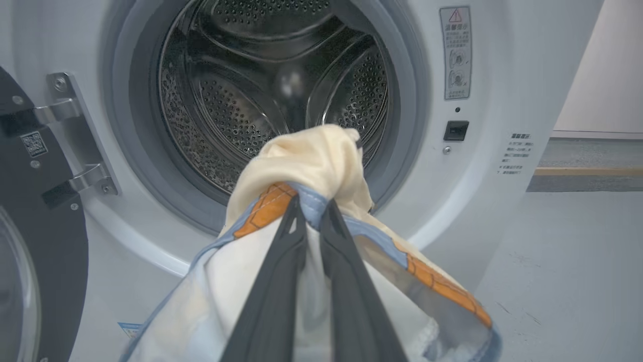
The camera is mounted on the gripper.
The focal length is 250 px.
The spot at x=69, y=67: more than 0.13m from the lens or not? Yes
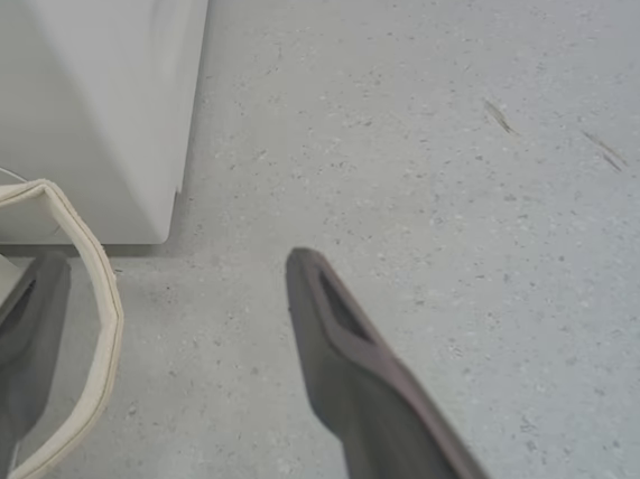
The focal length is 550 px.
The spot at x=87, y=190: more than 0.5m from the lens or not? No
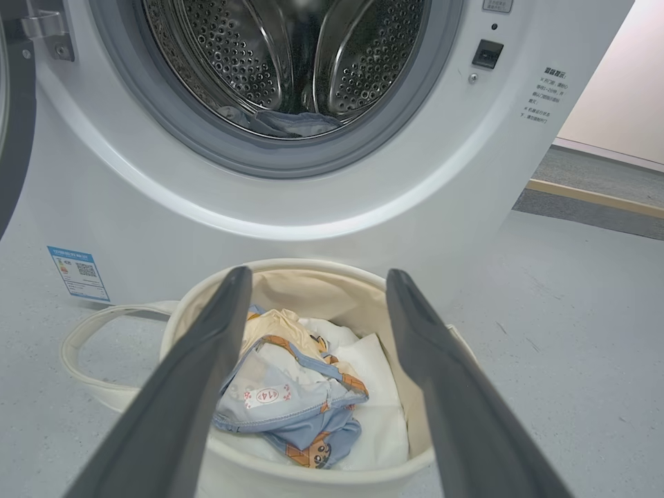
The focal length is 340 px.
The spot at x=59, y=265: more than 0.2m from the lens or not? Yes
